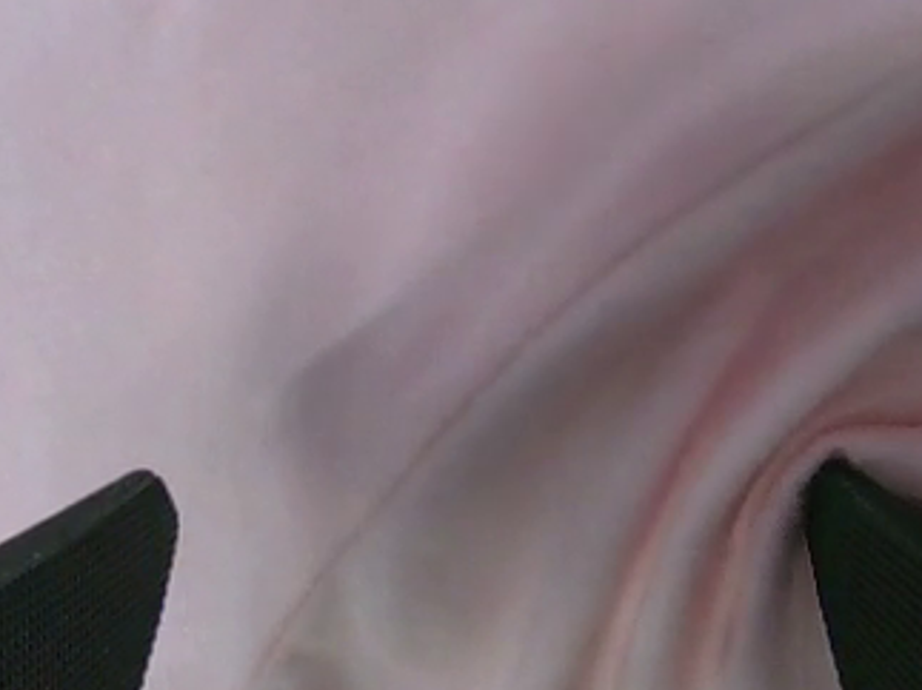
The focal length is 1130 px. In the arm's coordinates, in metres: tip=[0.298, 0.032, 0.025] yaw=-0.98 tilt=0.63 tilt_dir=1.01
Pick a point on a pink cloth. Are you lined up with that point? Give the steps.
Pink cloth: pixel (466, 115)
Where the gripper would land if it went straight down: (514, 457)
Gap right in the image ≈ -0.004 m
Gap up in the image ≈ 0.050 m
Image right, in the arm's axes = (cos(yaw), sin(yaw)) = (cos(-0.98), sin(-0.98)) = (0.557, -0.830)
Image up, in the arm's axes = (-sin(yaw), cos(yaw)) = (0.830, 0.557)
Move = gap right · image right + gap up · image up = -0.004 · (0.557, -0.830) + 0.050 · (0.830, 0.557) = (0.039, 0.031) m
Target = tip + move = (0.298, 0.032) + (0.039, 0.031) = (0.337, 0.063) m
Length of the move = √(0.039² + 0.031²) = 0.050 m
Lined up (within 0.02 m)? 0.050 ≥ 0.02, so no
